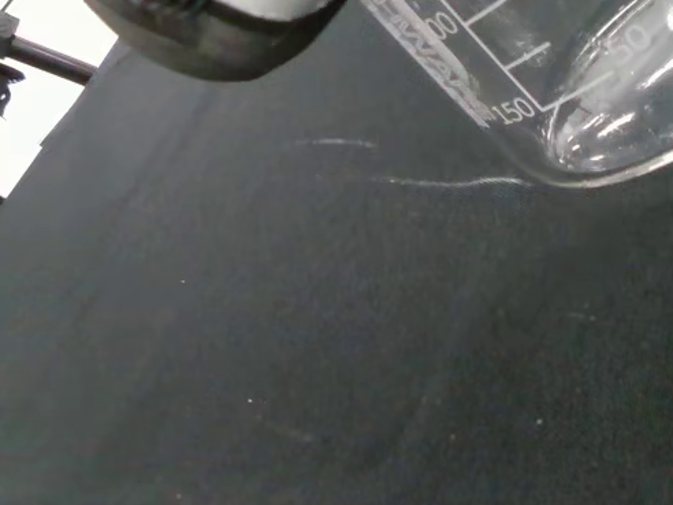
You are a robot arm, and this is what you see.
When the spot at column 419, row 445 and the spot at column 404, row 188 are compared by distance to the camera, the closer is the spot at column 419, row 445.
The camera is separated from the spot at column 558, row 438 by 0.16 metres.
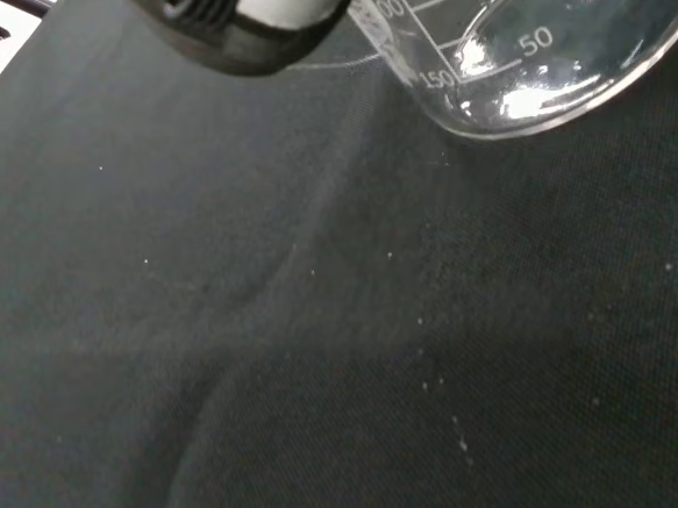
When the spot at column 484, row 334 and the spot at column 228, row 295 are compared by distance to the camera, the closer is the spot at column 484, row 334.
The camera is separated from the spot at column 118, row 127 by 0.32 metres.
